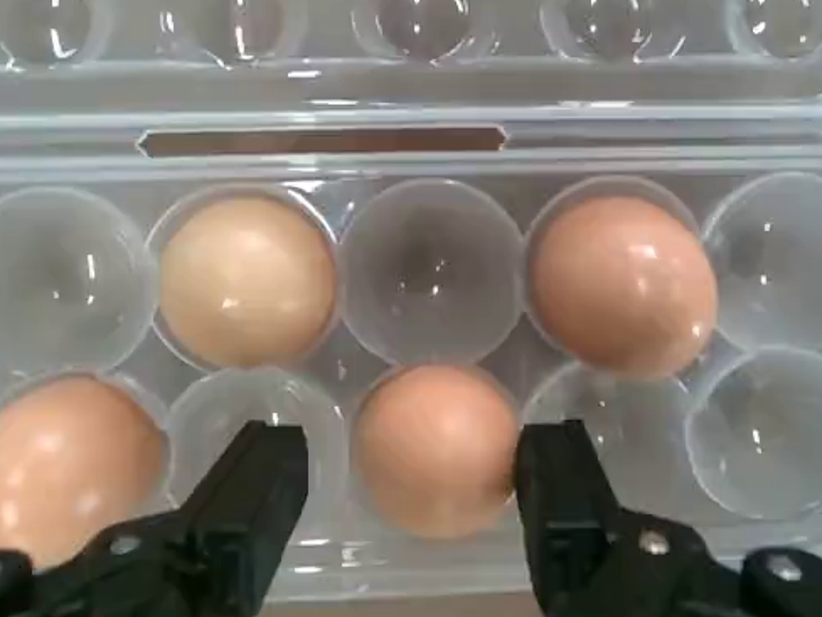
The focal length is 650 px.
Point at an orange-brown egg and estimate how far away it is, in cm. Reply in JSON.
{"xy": [620, 273], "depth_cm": 15.0}
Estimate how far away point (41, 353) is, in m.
0.169
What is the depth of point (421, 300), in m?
0.174
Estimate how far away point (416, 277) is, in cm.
17.3
